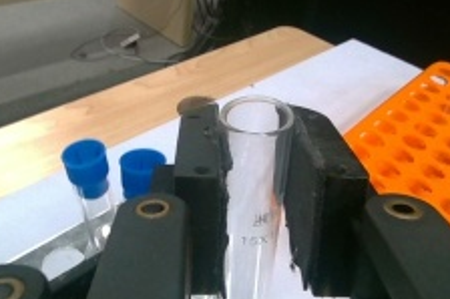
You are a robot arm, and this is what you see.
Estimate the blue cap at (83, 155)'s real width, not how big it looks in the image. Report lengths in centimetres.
1.4 cm
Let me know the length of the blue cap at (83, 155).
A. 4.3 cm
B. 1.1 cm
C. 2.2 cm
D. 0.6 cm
C
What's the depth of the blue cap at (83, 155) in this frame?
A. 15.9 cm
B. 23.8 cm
A
